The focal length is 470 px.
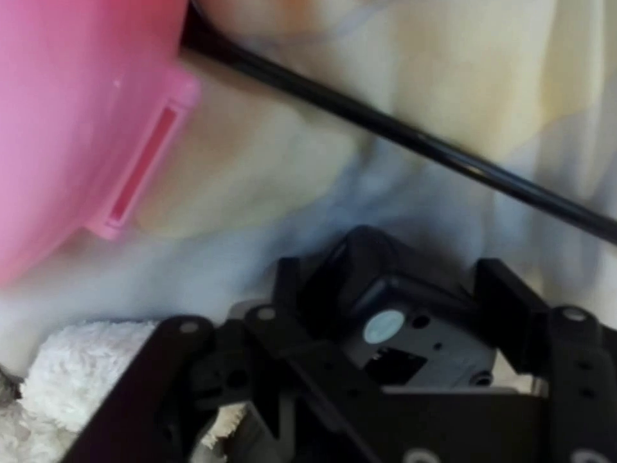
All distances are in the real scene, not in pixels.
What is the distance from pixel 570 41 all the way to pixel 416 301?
0.079m

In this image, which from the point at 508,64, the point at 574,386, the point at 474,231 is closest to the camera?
the point at 574,386

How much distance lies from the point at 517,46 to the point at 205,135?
8.6cm

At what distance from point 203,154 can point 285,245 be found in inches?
1.54

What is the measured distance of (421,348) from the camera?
0.141 m

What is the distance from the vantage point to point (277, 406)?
107mm

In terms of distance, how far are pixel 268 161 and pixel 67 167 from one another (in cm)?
5.4

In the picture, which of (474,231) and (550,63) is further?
(474,231)

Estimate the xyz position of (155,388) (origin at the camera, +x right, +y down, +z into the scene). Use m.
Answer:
(-0.030, 0.031, 0.092)

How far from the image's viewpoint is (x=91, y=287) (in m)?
0.153

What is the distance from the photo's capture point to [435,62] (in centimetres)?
12.5

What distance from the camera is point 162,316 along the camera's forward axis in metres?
0.160

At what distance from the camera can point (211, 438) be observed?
0.152 metres

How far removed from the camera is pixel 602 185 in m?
0.142

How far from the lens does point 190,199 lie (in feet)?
0.461

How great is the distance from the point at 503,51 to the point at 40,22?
0.108 metres

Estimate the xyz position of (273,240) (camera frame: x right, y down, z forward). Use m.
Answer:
(-0.011, 0.003, 0.150)

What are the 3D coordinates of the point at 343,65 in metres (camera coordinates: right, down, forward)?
(0.009, -0.044, 0.125)

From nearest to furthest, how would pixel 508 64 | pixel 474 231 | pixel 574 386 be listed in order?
pixel 574 386 < pixel 508 64 < pixel 474 231

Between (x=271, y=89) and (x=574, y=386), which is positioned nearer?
(x=574, y=386)

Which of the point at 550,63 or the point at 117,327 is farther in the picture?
the point at 117,327

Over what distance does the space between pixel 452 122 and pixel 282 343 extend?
0.077 m

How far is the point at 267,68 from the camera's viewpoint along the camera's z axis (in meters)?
0.124
